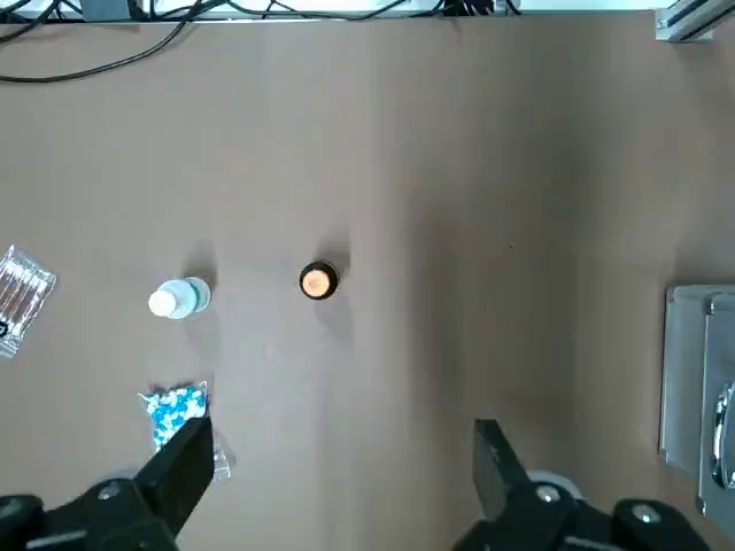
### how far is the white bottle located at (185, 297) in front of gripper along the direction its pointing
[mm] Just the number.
355

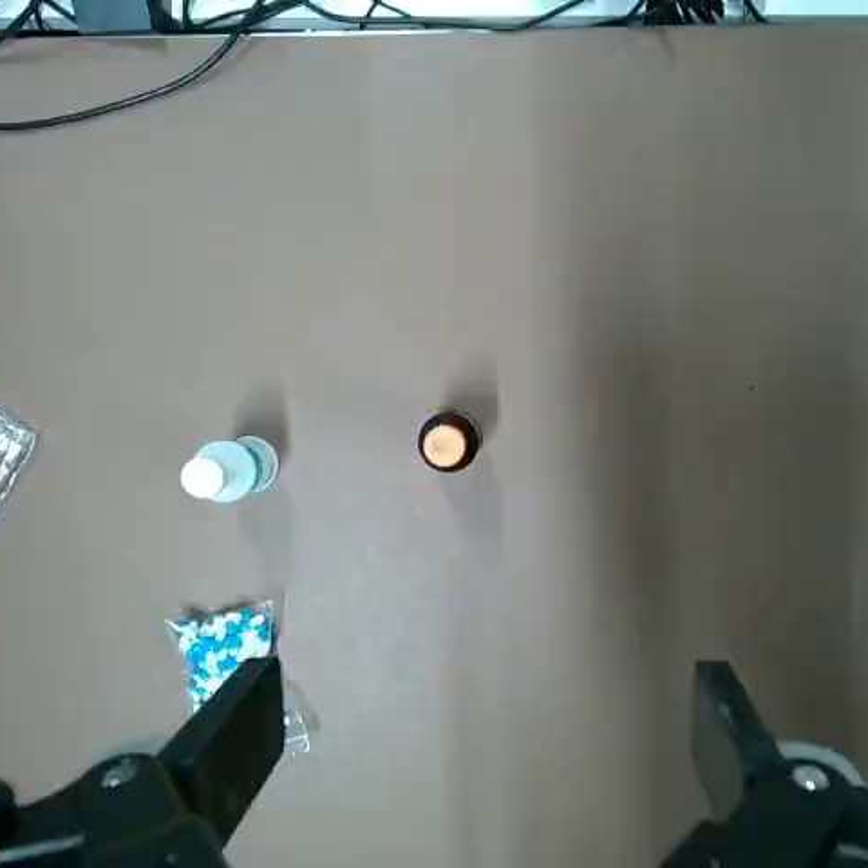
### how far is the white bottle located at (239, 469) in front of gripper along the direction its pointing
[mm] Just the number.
356

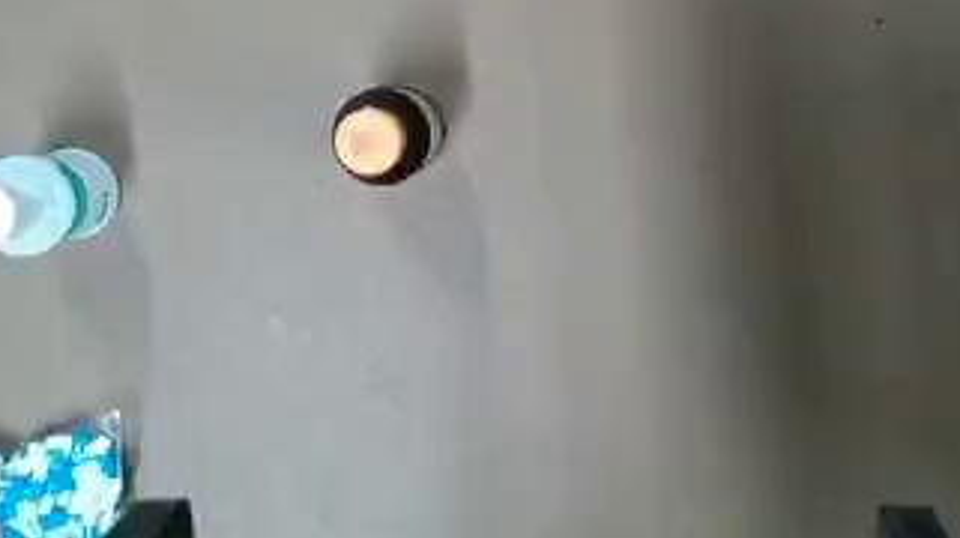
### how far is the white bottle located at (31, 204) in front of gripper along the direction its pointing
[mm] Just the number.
356

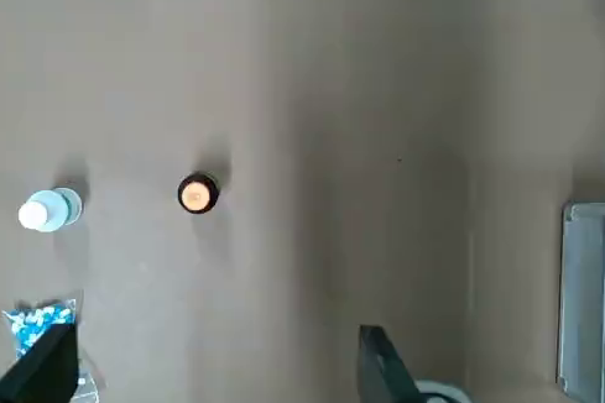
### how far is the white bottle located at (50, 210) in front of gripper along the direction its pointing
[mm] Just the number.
347

